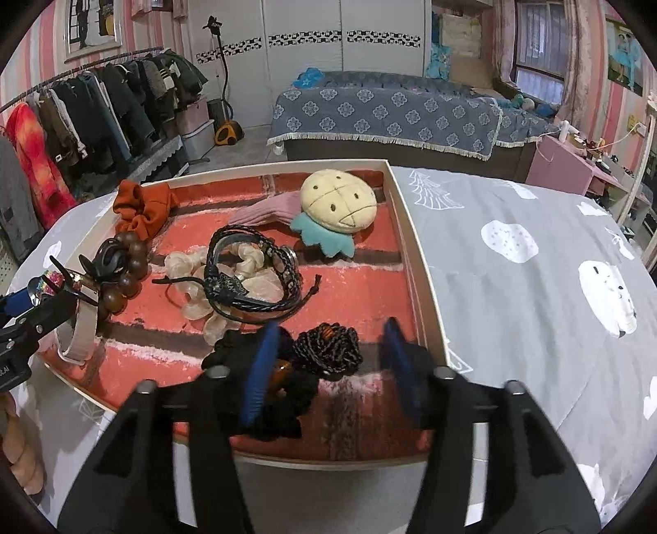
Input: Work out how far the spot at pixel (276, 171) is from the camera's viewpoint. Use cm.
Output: 24.7 cm
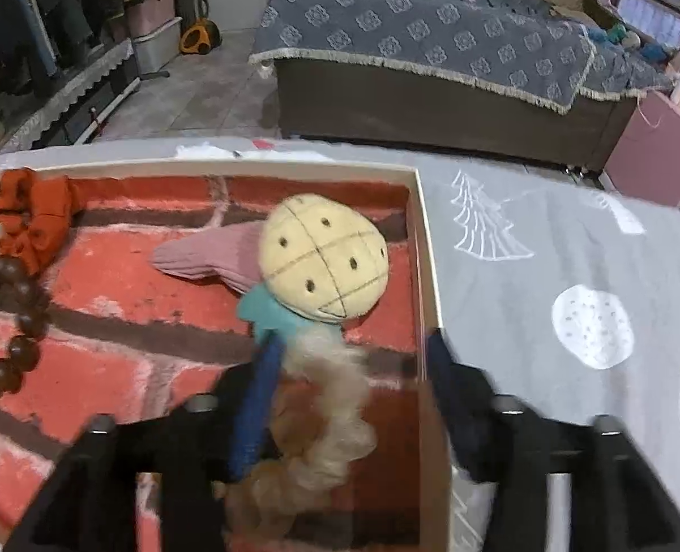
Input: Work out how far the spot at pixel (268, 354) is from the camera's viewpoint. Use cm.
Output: 10.5 cm
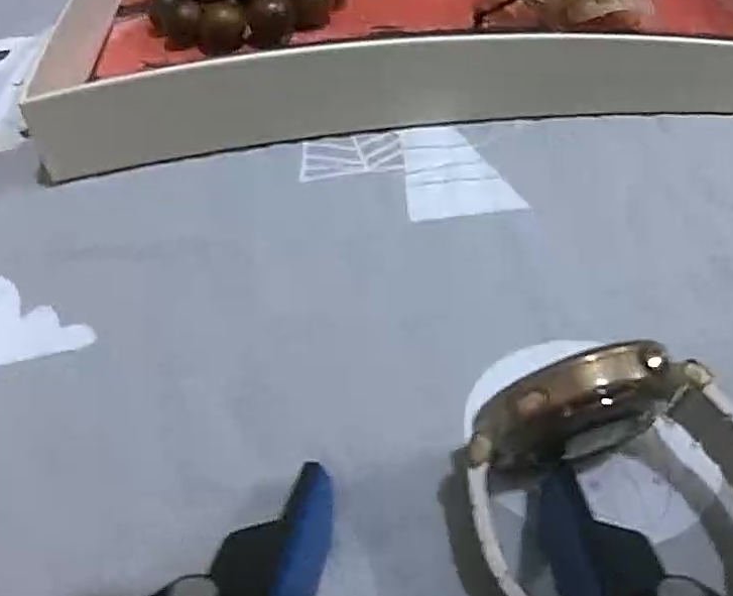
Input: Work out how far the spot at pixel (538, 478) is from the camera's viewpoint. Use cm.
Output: 12.8 cm
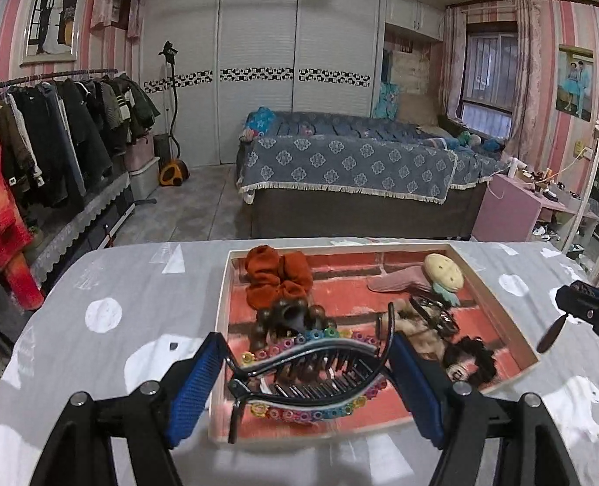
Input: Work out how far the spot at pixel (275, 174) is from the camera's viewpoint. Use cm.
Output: 143.1 cm
